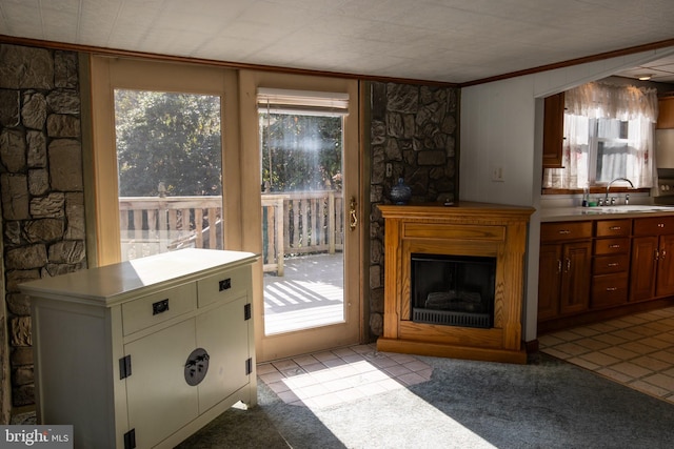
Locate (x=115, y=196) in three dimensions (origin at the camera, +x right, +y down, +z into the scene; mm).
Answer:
(-1318, -169, 3010)

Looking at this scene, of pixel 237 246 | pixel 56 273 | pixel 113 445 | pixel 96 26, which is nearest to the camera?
pixel 113 445

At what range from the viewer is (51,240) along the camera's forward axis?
2.82 metres

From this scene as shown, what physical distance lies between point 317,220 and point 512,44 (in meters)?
1.74

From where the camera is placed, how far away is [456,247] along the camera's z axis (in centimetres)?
358

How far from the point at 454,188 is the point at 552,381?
167 centimetres

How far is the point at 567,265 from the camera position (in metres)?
4.10

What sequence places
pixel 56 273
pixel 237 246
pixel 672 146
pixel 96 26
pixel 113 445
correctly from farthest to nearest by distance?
1. pixel 672 146
2. pixel 237 246
3. pixel 56 273
4. pixel 96 26
5. pixel 113 445

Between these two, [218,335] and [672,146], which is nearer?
[218,335]

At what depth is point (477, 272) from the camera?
3.62 metres

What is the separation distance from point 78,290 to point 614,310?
14.2 ft

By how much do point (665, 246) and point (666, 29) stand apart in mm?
2821

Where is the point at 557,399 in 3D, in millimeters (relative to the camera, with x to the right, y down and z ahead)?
(1289, 1021, 2957)

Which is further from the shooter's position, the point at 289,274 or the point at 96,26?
the point at 289,274

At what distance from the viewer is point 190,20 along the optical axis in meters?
2.35

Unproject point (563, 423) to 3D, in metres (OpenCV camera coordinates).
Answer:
(1.20, 1.05, 2.67)

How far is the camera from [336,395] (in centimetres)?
302

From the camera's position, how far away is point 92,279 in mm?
2189

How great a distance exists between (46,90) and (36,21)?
0.51 m

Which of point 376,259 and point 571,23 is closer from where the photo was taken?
point 571,23

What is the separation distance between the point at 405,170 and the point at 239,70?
1464 mm

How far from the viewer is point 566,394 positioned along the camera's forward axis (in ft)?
9.87

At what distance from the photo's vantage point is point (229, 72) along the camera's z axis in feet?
10.9
